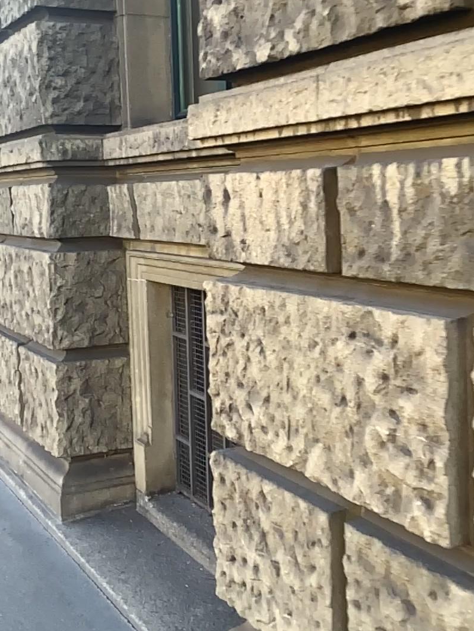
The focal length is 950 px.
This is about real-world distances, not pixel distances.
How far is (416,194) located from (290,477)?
2.85 feet

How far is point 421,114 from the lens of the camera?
72.2 inches

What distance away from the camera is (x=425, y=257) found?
1.86 meters

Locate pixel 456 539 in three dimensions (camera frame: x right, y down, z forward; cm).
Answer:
(42, 43, 185)

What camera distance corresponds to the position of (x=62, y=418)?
4.49 metres

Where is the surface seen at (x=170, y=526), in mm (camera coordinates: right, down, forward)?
(-288, 901, 4101)

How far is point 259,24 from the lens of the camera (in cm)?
237

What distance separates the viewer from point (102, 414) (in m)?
4.52

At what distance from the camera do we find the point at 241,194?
2.53 meters

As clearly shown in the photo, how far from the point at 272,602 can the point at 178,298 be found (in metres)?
1.90

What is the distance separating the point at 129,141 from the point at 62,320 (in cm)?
93

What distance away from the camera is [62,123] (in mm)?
4214

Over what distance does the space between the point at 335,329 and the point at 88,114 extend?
2.48m

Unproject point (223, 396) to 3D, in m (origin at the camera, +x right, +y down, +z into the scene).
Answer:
(-0.04, 0.23, 2.67)

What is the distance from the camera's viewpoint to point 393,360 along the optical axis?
195cm

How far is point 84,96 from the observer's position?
167 inches
